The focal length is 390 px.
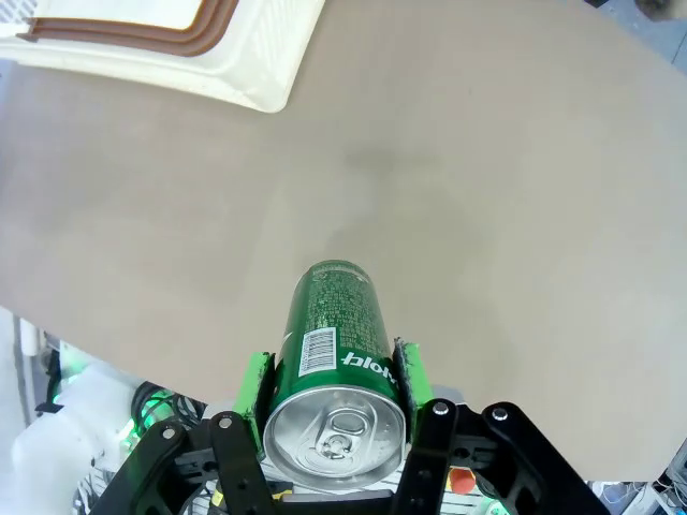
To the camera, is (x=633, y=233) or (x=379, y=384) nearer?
(x=379, y=384)

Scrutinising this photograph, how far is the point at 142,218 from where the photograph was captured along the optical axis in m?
0.380

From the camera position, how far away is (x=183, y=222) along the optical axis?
1.246ft

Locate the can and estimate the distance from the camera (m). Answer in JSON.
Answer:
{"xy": [334, 334], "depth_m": 0.140}

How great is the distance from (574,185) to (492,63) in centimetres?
15.6

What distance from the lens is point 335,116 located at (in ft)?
1.161

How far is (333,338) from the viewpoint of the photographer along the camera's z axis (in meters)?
0.137

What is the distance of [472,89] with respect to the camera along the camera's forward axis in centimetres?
34.3

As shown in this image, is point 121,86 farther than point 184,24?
Yes

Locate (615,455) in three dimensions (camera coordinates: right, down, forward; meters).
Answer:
(0.423, 0.296, 0.436)

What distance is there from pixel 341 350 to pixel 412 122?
0.287m

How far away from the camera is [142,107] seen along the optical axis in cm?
35.4

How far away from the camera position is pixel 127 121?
1.172 ft

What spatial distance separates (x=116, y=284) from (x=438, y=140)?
0.389 metres

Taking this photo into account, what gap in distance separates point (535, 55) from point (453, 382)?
373 millimetres

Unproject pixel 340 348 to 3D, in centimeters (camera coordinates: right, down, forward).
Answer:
(-0.1, 2.9, 13.1)

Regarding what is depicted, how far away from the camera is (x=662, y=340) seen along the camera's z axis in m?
0.395
